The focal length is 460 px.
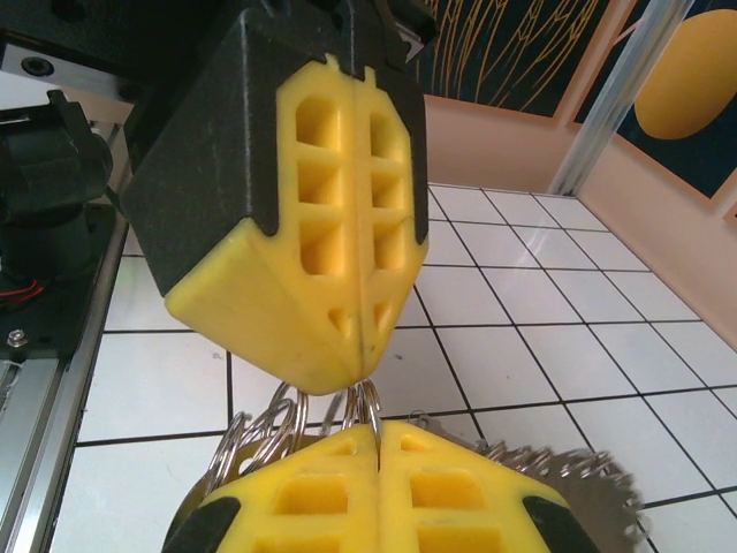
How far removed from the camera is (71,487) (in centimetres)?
27.7

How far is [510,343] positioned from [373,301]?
411mm

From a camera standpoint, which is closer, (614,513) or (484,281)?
(614,513)

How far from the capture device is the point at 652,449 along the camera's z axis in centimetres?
40.8

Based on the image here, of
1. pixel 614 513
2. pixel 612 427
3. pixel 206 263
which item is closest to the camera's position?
pixel 206 263

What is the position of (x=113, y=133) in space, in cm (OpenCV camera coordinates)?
(-34.0, -19.8, 60.2)

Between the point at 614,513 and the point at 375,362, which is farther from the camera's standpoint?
the point at 614,513

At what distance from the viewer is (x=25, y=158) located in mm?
304

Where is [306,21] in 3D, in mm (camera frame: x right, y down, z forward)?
(-12, -50, 87)

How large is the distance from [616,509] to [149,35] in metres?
0.419

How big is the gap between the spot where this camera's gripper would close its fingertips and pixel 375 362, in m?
0.018

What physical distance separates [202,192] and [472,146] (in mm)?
753

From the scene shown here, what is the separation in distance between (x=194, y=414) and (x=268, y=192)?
30.2cm

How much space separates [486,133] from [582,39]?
0.193 m

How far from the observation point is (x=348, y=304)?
88 mm

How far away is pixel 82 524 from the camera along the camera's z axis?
26.4cm

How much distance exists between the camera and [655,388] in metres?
0.473

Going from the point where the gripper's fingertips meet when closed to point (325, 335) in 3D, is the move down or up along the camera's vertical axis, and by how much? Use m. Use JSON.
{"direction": "up", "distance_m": 0.024}

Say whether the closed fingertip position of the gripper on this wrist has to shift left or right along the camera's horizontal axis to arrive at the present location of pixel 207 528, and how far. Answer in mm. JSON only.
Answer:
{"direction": "left", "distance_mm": 23}

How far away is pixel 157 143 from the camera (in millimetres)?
92

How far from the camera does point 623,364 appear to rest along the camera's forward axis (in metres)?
0.490

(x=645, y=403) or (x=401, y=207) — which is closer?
(x=401, y=207)

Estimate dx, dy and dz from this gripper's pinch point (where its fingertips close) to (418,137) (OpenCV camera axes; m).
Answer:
(0.010, -0.069, 0.016)

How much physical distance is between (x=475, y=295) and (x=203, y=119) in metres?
0.470

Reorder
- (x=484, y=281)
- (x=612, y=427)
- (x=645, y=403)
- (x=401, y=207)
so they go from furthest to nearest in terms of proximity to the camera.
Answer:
(x=484, y=281) > (x=645, y=403) > (x=612, y=427) > (x=401, y=207)

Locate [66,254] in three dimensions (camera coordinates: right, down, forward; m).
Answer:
(-0.248, -0.022, 0.370)

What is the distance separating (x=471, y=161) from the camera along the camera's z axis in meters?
0.790
